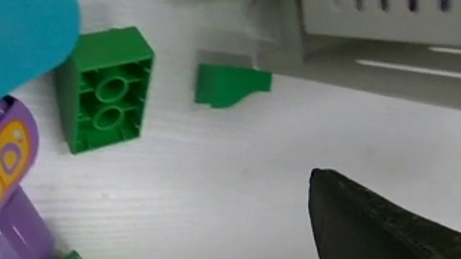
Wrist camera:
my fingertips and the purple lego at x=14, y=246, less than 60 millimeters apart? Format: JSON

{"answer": false}

